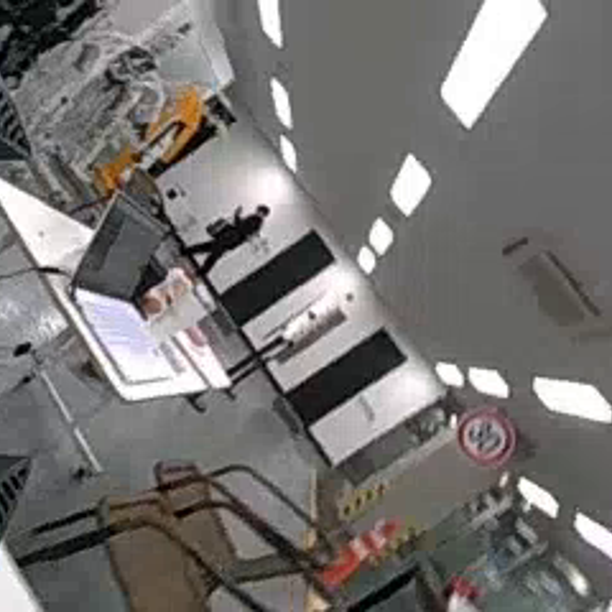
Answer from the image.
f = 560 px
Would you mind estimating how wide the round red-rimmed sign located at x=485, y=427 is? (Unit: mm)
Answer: About 456 millimeters, judging by the image.
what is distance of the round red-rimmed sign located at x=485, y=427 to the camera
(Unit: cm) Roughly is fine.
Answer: I'd estimate 448 centimeters.
